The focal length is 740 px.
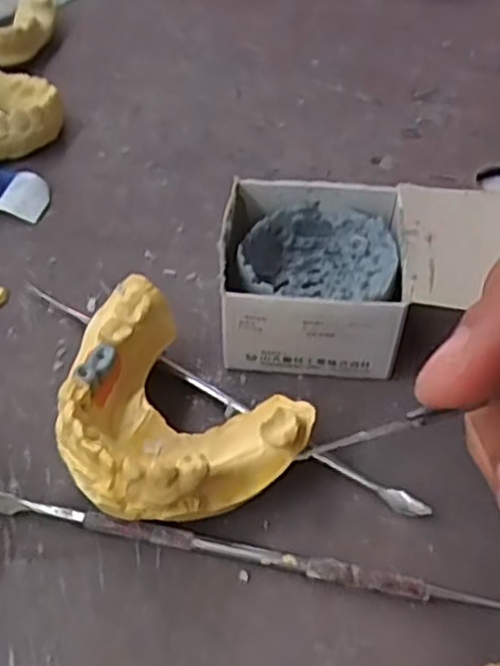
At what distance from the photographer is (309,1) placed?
399 millimetres

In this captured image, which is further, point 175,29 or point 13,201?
point 175,29

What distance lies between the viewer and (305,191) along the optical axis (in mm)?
252

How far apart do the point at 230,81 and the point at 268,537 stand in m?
0.23

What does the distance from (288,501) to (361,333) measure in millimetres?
55

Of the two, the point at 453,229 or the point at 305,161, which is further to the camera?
the point at 305,161

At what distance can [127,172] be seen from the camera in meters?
0.31

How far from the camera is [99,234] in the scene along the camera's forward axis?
0.937 ft

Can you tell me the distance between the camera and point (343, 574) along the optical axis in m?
0.20

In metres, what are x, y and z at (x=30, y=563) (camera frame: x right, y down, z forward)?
(-0.060, 0.063, 0.198)

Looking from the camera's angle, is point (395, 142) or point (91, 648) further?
point (395, 142)

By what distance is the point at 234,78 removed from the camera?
0.36 meters

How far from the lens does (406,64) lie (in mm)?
359

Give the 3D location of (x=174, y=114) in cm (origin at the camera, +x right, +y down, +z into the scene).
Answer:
(-3.4, -9.6, 33.2)

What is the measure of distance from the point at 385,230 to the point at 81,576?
0.460 ft

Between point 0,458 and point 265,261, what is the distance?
10.8cm

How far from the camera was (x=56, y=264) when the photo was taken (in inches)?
10.77

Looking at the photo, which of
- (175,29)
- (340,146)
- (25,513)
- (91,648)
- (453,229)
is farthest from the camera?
(175,29)

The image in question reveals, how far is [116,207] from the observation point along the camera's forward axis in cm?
29.5

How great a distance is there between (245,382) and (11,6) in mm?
253

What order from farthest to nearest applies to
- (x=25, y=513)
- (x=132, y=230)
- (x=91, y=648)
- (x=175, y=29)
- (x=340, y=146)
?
(x=175, y=29) > (x=340, y=146) > (x=132, y=230) > (x=25, y=513) > (x=91, y=648)

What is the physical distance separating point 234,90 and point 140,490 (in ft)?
0.73

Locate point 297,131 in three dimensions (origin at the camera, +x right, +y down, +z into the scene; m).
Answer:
(0.020, -0.085, 0.322)
